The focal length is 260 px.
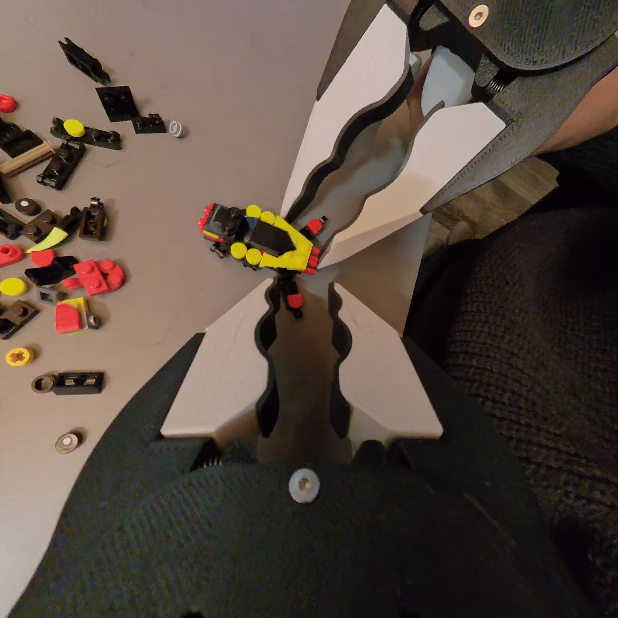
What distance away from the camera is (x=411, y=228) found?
201mm

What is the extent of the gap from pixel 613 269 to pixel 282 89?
241 mm

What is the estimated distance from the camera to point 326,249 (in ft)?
0.470

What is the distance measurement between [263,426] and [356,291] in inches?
4.65

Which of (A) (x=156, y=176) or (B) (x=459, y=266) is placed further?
(B) (x=459, y=266)

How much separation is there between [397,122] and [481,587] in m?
0.275

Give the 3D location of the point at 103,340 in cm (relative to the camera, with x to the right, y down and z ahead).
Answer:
(-9.7, 1.5, 12.2)

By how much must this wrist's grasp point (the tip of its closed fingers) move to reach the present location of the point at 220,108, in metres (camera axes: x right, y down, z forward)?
(-0.058, -0.116, 0.016)

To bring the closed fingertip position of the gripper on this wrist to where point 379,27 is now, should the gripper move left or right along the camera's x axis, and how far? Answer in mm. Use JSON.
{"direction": "right", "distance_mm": 29}

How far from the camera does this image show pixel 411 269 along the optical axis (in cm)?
19.2

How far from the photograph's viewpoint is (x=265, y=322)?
4.00 inches

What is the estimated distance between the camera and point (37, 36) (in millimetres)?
141

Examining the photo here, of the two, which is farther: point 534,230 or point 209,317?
point 534,230

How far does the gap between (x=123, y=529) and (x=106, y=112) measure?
191mm

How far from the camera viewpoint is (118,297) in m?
0.128

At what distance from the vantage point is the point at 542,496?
9.9cm

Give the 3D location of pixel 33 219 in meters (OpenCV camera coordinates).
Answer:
(-0.128, -0.042, 0.121)

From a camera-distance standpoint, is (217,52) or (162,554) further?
(217,52)

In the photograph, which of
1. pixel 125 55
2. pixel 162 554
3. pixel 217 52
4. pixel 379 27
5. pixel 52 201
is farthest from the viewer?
pixel 217 52

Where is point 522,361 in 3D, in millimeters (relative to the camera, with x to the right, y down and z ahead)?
(103, 25, 125)

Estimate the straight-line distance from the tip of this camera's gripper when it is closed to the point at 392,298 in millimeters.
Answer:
65

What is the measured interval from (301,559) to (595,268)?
21.3 centimetres

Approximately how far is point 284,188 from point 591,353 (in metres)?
0.189

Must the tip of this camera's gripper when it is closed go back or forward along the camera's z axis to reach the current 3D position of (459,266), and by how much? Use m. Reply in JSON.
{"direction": "forward", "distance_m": 0.038}

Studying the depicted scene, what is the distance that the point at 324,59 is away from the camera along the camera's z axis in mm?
208

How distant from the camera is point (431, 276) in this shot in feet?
0.677

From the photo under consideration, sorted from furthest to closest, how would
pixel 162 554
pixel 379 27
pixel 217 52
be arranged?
pixel 217 52 > pixel 379 27 > pixel 162 554
